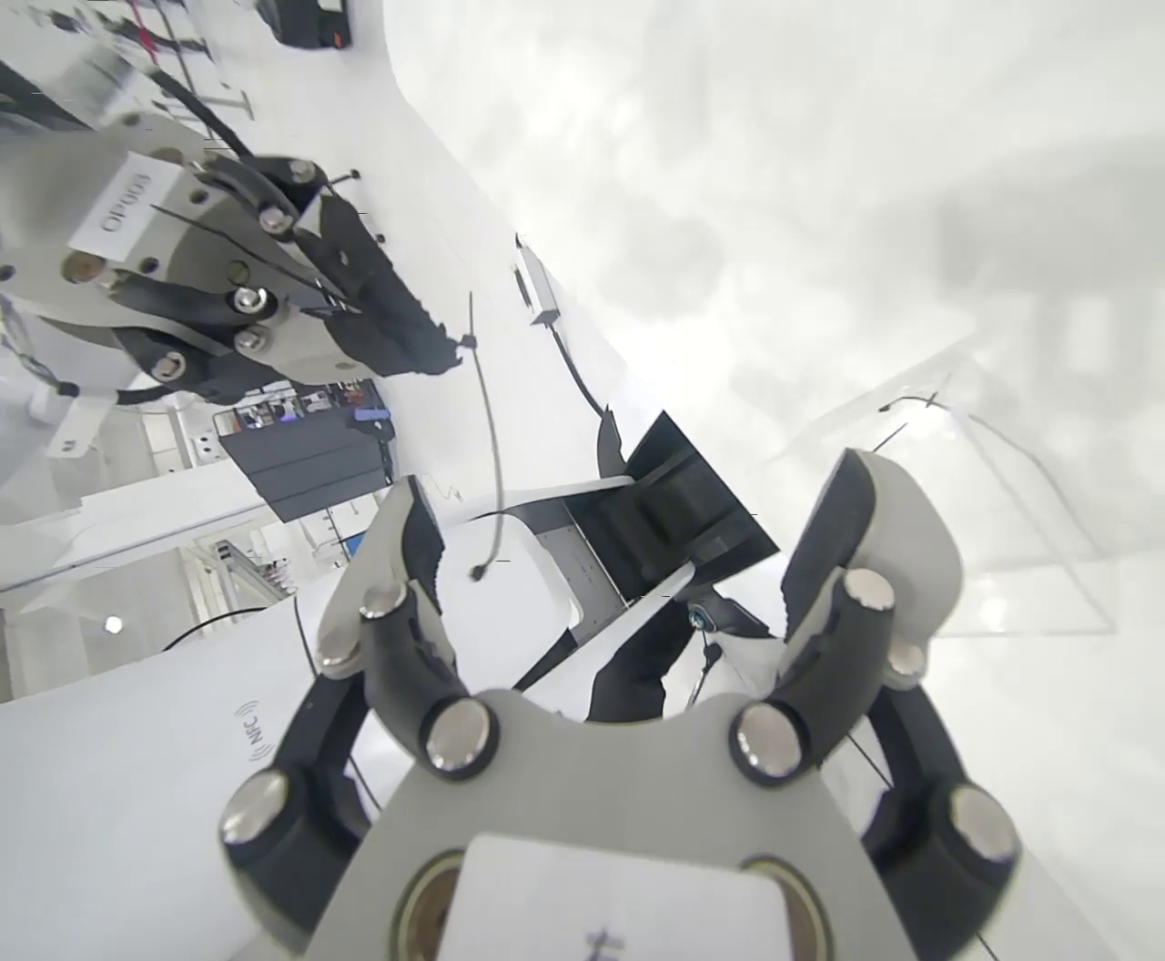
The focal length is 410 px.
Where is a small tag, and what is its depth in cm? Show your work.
Pixel: (528, 899)
Opposite edges: (454, 897), (783, 897)
Size in pixels = 783 − 454 = 329 px
Actual size ≈ 3.8 cm
Distance = focal length × actual size ÷ size in pixels = 410 × 3.8 ÷ 329 = 4.7 cm
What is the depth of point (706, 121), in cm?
20.4
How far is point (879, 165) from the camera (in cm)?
15.8
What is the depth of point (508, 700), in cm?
6.3
